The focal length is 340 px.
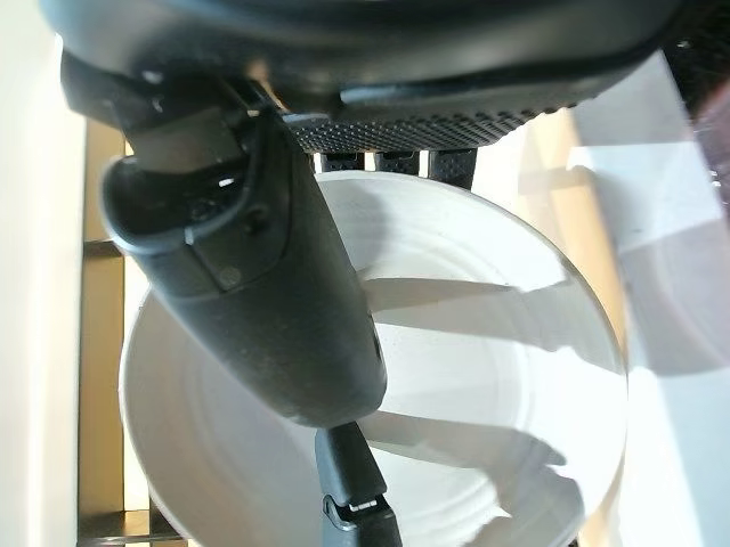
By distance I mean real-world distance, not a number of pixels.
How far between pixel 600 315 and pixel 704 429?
64mm

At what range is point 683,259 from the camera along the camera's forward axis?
129mm

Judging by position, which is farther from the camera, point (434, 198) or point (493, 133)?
point (434, 198)

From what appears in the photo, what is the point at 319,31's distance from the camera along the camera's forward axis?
41 mm

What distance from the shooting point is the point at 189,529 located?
12.9 centimetres

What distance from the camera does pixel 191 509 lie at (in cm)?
13.3

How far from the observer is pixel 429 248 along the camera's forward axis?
131 mm

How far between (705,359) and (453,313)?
0.290 feet

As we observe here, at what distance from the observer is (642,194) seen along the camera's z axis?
0.458 ft

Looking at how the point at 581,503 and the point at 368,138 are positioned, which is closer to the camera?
the point at 368,138

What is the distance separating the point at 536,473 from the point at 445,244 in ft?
0.32

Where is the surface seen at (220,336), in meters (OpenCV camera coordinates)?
(-0.025, 0.009, 0.060)

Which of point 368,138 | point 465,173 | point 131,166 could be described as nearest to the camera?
point 131,166

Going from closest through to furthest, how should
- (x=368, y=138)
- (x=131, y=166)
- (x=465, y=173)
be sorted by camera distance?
(x=131, y=166) < (x=368, y=138) < (x=465, y=173)

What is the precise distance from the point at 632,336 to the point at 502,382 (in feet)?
0.22

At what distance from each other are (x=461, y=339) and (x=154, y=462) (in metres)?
0.13

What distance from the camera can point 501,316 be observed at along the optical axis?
136 mm

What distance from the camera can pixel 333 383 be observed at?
0.251 feet

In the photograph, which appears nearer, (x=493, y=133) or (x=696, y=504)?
(x=493, y=133)

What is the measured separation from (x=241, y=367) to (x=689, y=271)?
0.16 meters

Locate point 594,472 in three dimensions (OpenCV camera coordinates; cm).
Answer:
(8.0, 6.6, 12.1)

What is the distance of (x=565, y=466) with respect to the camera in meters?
0.13

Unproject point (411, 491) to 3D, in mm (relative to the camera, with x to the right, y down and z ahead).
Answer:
(20, 90, 149)
